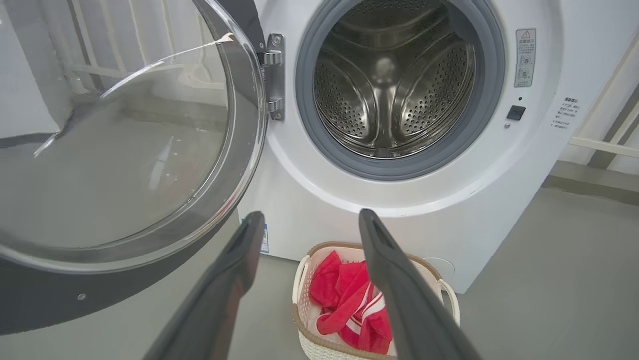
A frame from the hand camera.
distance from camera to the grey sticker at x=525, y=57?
33.7 centimetres
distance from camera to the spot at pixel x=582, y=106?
33.9 centimetres
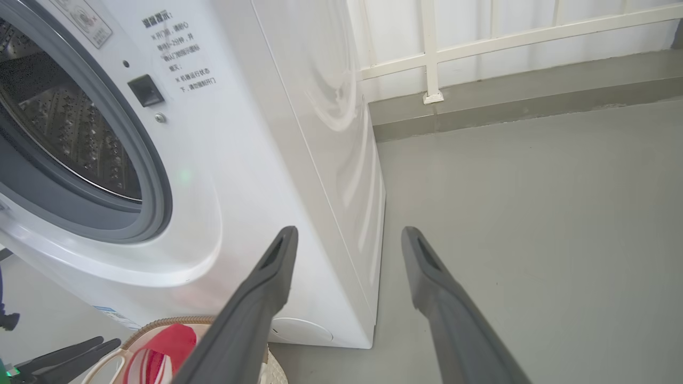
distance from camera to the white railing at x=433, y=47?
83.9 centimetres
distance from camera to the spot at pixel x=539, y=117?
79.8 centimetres
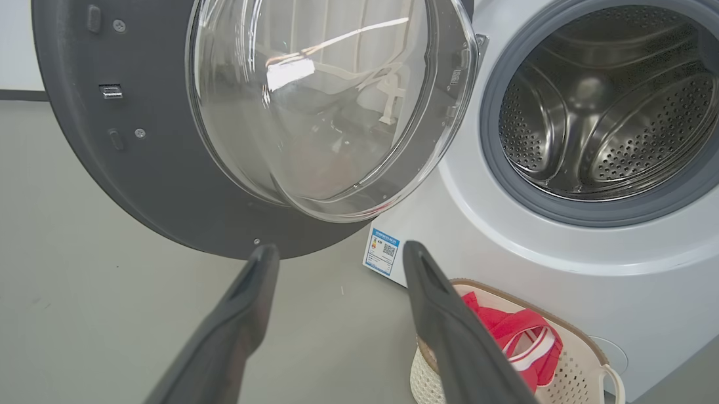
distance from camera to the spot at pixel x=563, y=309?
55.0 centimetres
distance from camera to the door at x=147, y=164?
25.7 centimetres
